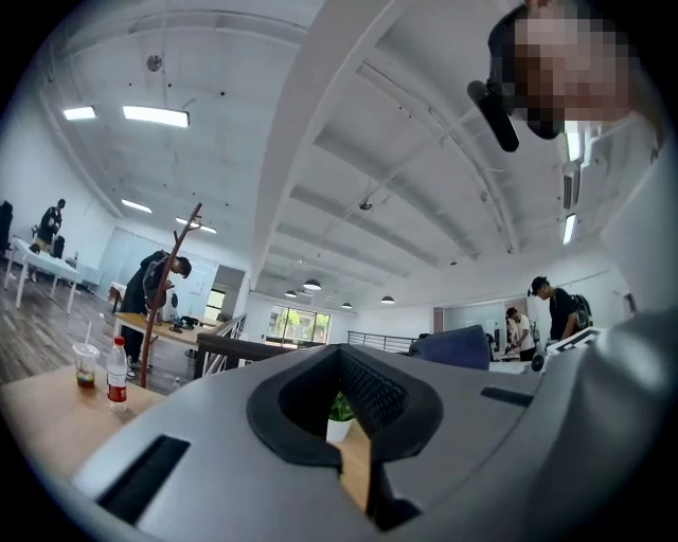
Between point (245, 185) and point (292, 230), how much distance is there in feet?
5.824

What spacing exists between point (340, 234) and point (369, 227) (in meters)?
0.834

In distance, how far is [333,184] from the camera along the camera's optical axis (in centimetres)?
290.4

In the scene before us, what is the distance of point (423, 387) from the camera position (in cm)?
5.2

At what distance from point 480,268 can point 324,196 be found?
5.235 m

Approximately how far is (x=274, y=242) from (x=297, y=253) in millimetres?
830

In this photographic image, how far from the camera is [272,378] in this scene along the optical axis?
0.199 ft

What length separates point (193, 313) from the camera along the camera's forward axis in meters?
3.487

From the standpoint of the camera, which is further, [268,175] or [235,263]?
[235,263]

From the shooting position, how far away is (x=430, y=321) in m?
5.476

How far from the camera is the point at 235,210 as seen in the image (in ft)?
12.123

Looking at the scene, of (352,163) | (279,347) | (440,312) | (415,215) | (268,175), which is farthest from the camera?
(440,312)

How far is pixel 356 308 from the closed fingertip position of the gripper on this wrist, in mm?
6530

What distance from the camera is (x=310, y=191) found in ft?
10.257

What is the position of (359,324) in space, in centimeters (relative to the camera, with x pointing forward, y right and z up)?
(622.6, 89.3, -227.3)

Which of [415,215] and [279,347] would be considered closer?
[279,347]

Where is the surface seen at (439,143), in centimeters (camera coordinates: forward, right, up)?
(157.9, 133.6, 164.8)

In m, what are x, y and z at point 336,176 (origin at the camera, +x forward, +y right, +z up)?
(2.688, -0.021, 1.683)

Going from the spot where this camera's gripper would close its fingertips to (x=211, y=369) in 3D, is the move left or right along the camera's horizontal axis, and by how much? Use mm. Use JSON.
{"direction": "left", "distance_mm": 721}

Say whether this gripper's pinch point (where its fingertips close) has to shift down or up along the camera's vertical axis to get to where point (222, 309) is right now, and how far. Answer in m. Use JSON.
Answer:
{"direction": "down", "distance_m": 1.167}

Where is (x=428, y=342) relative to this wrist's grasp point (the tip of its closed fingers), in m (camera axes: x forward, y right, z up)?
(0.026, 0.080, -0.019)

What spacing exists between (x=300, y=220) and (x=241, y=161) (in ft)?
6.473

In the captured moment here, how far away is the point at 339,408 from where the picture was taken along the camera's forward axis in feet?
1.392

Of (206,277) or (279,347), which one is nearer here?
(279,347)

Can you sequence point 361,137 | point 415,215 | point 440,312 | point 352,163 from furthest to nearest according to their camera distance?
point 440,312 → point 415,215 → point 352,163 → point 361,137

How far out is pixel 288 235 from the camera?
4.470 m

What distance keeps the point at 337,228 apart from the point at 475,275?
475.8cm
